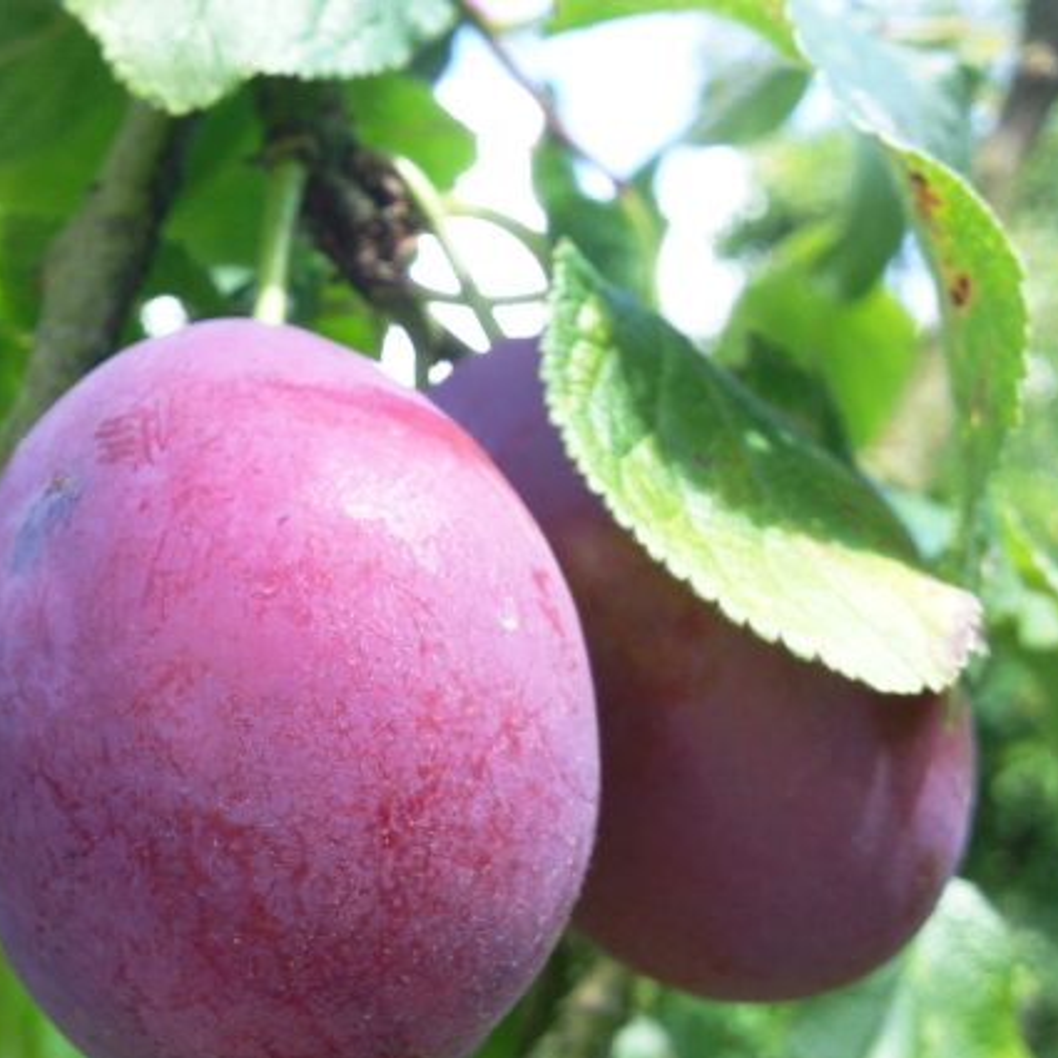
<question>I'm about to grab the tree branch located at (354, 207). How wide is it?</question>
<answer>About 0.8cm, judging by the image.</answer>
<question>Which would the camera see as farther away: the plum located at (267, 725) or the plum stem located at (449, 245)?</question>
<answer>The plum stem is the more distant one.</answer>
